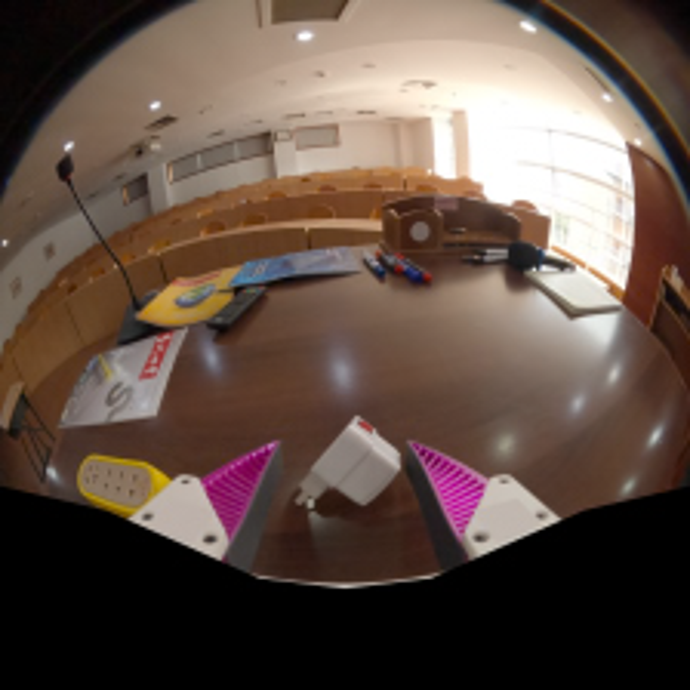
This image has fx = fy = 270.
From the lens, the spot at pixel column 417, row 337 is about 351 millimetres away.
The distance between the lens and the spot at pixel column 398, row 207 is 642 millimetres.
The depth of the spot at pixel column 435, row 328 is 366 millimetres.
Between the spot at pixel column 571, row 281 and the spot at pixel column 512, row 207, the one more in the foreground is the spot at pixel column 571, row 281.
Along the camera's viewing axis, the spot at pixel column 303, row 522 is 172 millimetres out.
